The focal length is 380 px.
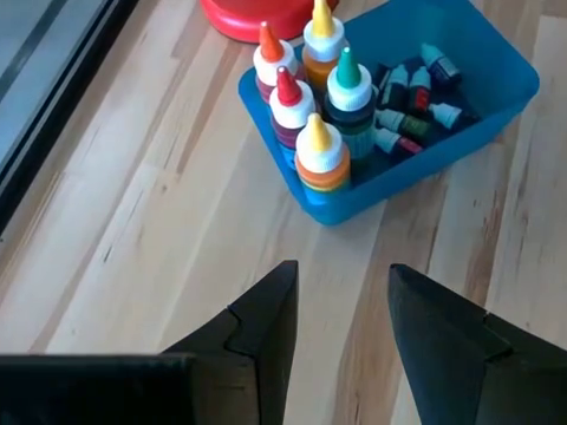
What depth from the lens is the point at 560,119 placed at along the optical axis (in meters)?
0.299

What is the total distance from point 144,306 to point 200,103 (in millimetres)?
192

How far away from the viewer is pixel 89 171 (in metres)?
0.371

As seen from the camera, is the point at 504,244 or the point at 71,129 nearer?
the point at 504,244

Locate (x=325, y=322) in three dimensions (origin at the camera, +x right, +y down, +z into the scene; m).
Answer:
(0.032, 0.082, 0.283)

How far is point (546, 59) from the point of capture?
319mm

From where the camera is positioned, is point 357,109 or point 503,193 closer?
point 357,109

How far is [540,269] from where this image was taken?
0.264 metres

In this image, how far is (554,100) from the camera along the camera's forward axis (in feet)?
1.001

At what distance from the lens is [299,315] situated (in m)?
0.288

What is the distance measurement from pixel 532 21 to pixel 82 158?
44.1cm

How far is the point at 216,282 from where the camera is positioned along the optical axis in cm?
31.0

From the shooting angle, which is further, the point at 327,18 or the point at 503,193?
the point at 503,193

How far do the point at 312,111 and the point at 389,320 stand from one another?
0.158 m

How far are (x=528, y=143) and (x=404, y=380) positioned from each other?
21.3 centimetres

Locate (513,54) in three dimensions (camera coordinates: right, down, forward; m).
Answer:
(0.161, -0.111, 0.254)

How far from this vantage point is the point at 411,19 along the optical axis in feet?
1.014
